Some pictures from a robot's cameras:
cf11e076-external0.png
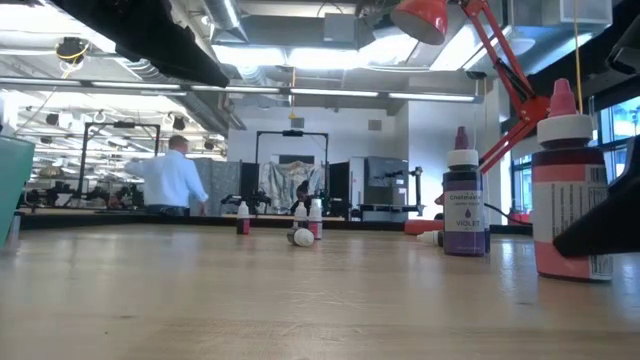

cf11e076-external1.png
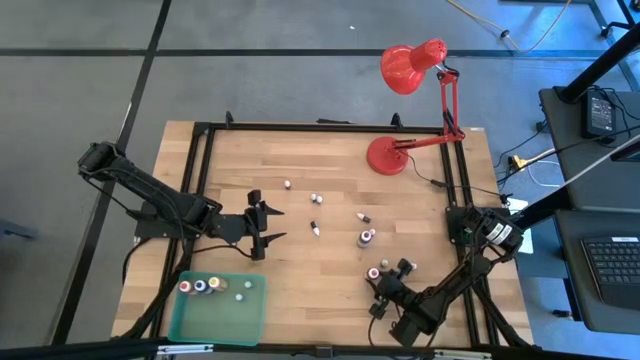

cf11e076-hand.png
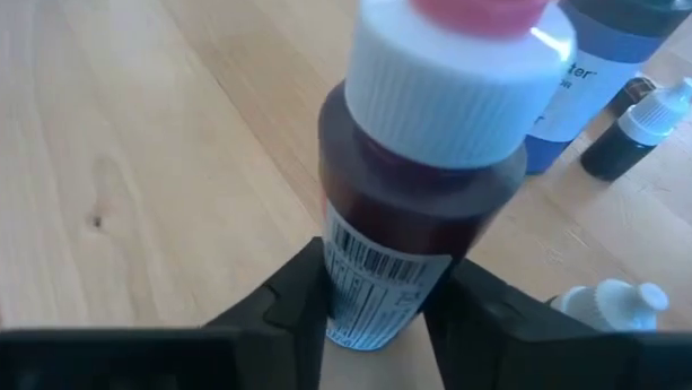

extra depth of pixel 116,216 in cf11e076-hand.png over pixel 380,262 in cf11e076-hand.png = 0.060 m
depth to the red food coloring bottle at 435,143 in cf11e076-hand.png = 0.047 m
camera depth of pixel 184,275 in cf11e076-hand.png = 0.115 m
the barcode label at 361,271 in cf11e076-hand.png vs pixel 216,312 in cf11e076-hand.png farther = pixel 216,312 in cf11e076-hand.png
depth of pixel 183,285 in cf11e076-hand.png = 0.113 m
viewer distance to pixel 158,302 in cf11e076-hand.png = 0.109 m
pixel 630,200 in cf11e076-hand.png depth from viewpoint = 0.159 m
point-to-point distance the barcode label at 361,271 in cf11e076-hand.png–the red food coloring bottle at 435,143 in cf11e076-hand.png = 0.032 m
